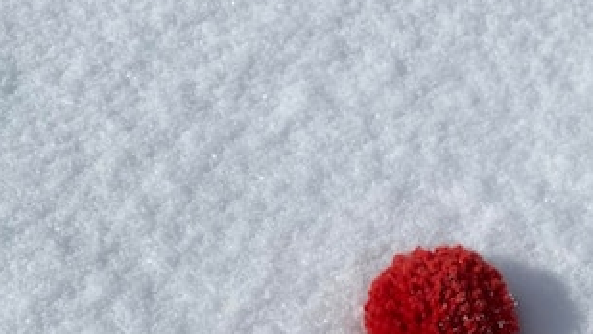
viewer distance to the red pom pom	94.9 cm.
